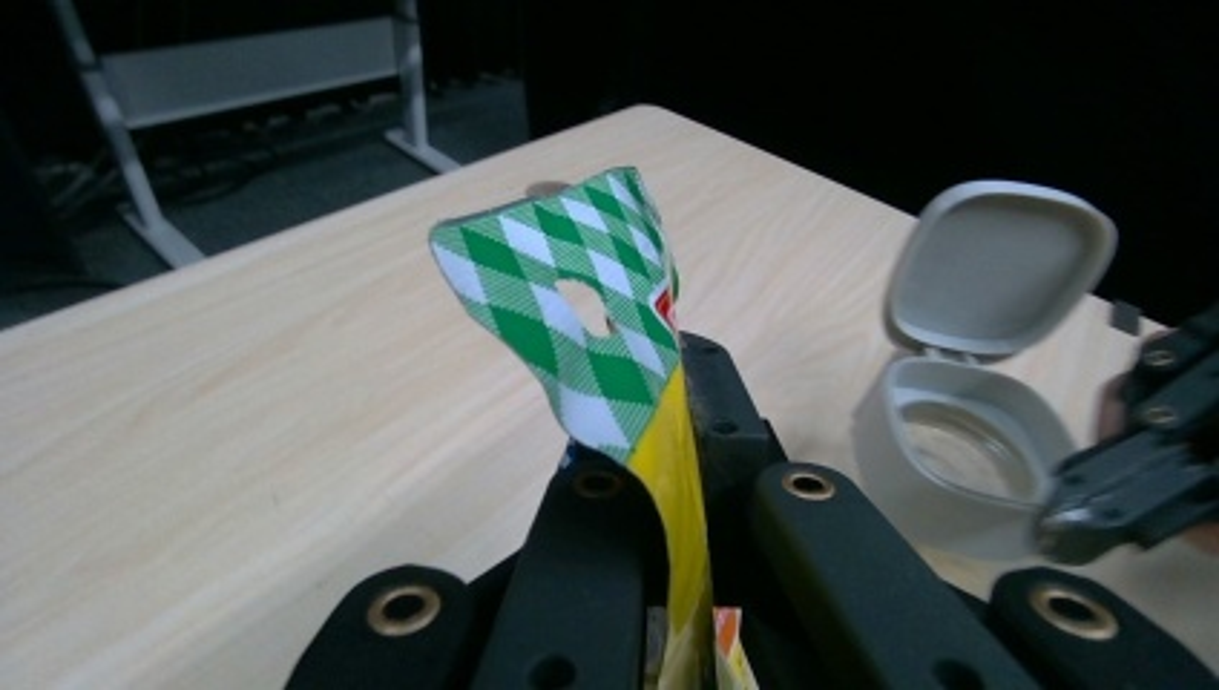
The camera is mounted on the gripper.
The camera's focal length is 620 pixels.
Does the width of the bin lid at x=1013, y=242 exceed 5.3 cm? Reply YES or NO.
YES
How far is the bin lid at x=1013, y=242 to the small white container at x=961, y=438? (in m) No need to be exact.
about 0.09 m
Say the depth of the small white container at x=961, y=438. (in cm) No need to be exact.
about 28 cm
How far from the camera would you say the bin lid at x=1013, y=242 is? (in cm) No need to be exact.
about 25 cm
